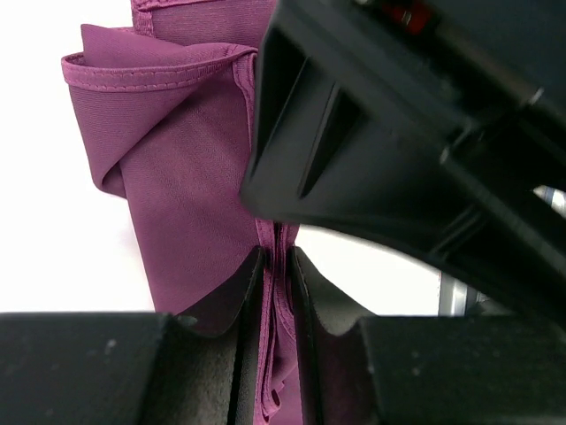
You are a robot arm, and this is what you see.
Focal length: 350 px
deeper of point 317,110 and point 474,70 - Point 317,110.
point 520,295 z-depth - 6.7 cm.
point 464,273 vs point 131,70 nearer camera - Point 464,273.
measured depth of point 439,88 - 6.3 cm.
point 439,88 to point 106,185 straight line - 14.5 cm.
